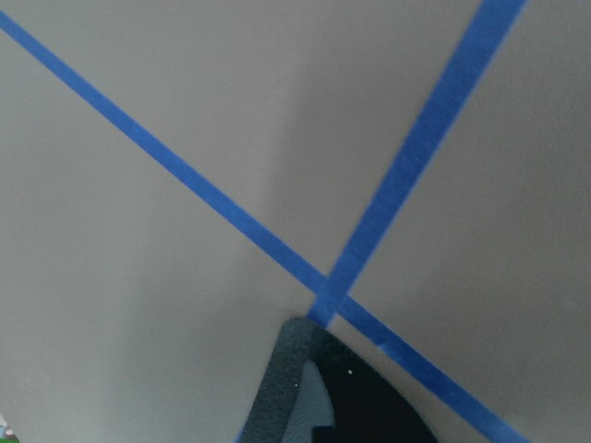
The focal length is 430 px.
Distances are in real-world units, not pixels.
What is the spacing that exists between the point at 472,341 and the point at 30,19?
267 millimetres

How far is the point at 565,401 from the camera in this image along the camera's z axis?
5.10 inches

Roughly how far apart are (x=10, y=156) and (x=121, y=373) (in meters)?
0.159

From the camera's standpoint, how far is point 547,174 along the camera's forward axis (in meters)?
0.117

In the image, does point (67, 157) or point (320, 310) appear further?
point (67, 157)

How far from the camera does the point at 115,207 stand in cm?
23.0

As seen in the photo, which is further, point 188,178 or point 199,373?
point 199,373

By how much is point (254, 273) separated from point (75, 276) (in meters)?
0.147

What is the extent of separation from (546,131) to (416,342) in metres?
0.082

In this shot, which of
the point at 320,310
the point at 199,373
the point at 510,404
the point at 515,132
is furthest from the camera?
the point at 199,373

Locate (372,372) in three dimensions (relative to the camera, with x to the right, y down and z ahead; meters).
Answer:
(0.030, 0.059, 0.164)

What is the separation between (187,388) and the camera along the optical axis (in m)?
0.238

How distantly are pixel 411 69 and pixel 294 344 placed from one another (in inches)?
4.57

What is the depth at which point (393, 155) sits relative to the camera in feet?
0.458

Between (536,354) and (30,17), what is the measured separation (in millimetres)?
285

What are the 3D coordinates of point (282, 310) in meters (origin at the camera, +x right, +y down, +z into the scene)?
(-0.006, 0.039, 0.184)

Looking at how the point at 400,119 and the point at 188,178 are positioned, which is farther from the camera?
the point at 188,178

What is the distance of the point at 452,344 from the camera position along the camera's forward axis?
0.477 ft

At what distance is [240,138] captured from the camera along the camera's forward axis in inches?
6.80

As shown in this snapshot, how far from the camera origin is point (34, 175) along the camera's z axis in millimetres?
267

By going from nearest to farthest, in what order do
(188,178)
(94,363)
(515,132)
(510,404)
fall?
(515,132)
(510,404)
(188,178)
(94,363)

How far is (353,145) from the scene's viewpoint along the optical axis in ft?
0.480

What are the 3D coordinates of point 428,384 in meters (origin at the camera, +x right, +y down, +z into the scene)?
(0.048, 0.059, 0.153)
